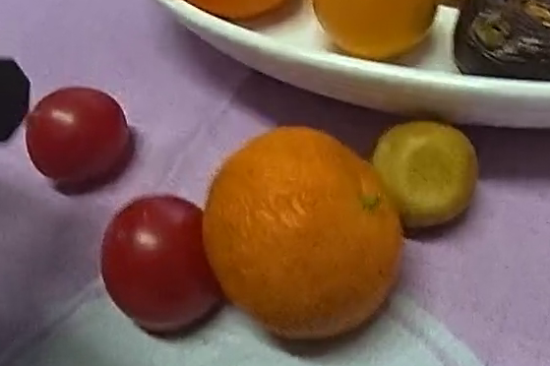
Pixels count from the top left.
**Question:** Which horizontal direction does the small red tomato at pixel x=158, y=276 take toward the orange at pixel x=301, y=228 in this image, right or left?
(1) right
(2) left
**Answer:** 1

**Question:** With the gripper fingers opening to 2 cm, is the orange at pixel x=301, y=228 narrow enough to fit between them?
(1) No
(2) Yes
**Answer:** 1

